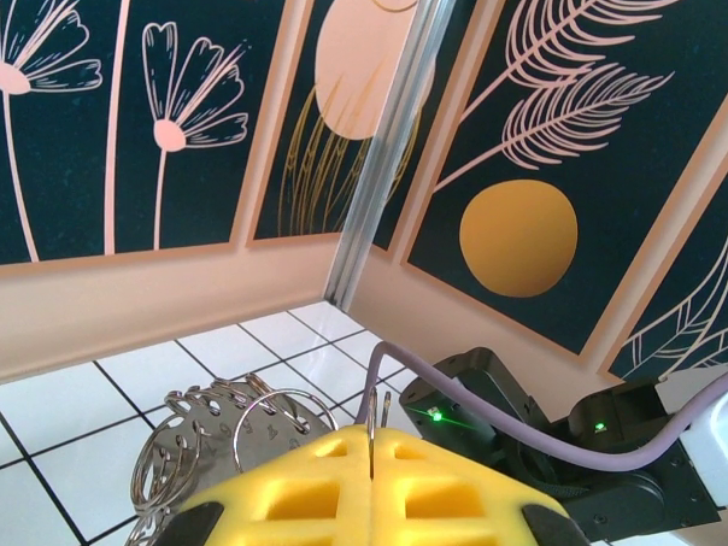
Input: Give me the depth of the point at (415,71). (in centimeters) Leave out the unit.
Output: 74.8
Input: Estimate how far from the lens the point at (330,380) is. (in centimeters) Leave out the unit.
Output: 62.8
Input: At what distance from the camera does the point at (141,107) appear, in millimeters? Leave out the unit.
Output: 465
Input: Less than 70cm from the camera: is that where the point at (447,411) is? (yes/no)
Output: yes
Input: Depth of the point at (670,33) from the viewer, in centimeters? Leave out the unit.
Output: 57.7
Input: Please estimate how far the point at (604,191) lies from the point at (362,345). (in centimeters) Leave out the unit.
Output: 40.7
